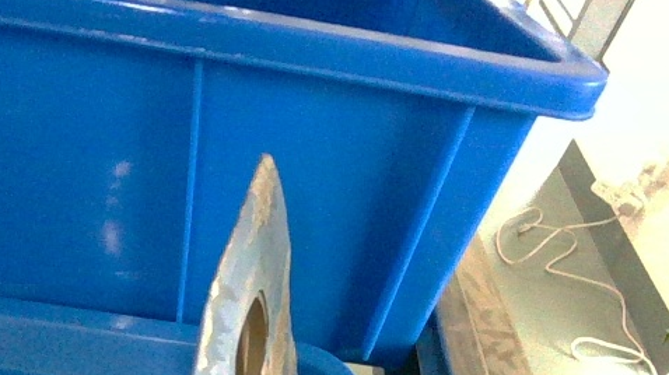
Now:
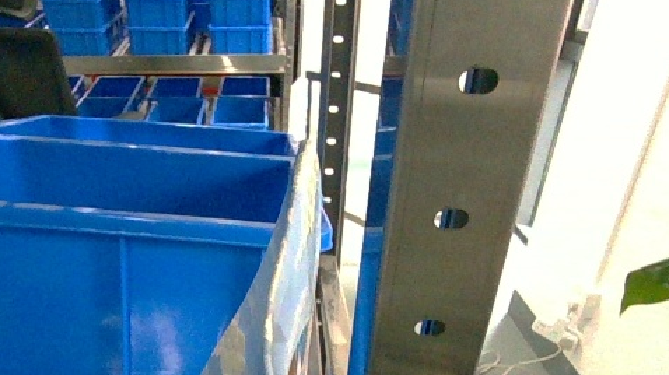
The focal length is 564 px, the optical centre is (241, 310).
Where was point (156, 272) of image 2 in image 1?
[259, 128]
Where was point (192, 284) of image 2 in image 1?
[322, 156]
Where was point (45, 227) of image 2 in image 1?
[48, 20]
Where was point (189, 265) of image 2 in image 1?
[324, 120]
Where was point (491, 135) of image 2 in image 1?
out of view
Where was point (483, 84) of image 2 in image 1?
out of view
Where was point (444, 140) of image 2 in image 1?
out of view
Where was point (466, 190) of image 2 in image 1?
out of view
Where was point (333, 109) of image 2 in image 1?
out of view
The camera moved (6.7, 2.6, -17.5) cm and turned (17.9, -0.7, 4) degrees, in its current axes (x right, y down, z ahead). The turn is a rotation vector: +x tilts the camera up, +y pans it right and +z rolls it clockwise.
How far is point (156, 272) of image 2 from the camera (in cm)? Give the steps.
In image 1: (259, 128)
Lens distortion: small
Without the rotation = (259, 128) rotated by (-17.9, 0.7, -4) degrees = (259, 309)
Parallax in x = 259 − 156 = 103 px
Pixels from centre = 259 − 241 = 18 px
Depth = (focal length × move right − pixels from centre × move ahead) / parallax = (564 × 6.7 − 18 × (-17.5)) / 103 = (3778.8 − (-315)) / 103 = 4093.8 / 103 = 39.7 cm
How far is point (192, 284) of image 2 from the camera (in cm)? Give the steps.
In image 1: (322, 156)
Lens distortion: small
Without the rotation = (322, 156) rotated by (-17.9, 0.7, -4) degrees = (322, 330)
Parallax in x = 322 − 192 = 130 px
Pixels from centre = 322 − 241 = 81 px
Depth = (focal length × move right − pixels from centre × move ahead) / parallax = (564 × 6.7 − 81 × (-17.5)) / 130 = (3778.8 − (-1417.5)) / 130 = 5196.3 / 130 = 40.0 cm
